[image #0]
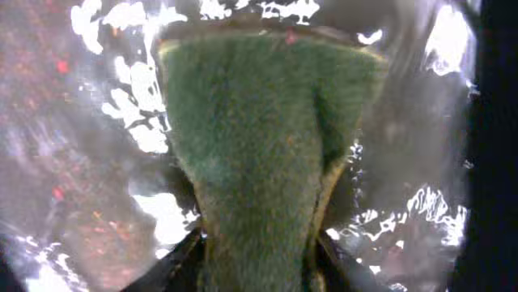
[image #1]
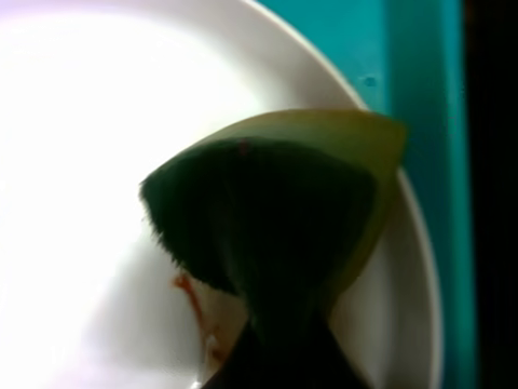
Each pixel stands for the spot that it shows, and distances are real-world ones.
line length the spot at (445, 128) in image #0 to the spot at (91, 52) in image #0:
120 millimetres
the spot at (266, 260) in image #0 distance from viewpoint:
78 millimetres
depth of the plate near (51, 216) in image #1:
109 millimetres
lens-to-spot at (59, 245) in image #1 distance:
110 millimetres
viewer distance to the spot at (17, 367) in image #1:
115 millimetres
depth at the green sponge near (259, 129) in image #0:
78 millimetres
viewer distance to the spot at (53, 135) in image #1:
107 millimetres
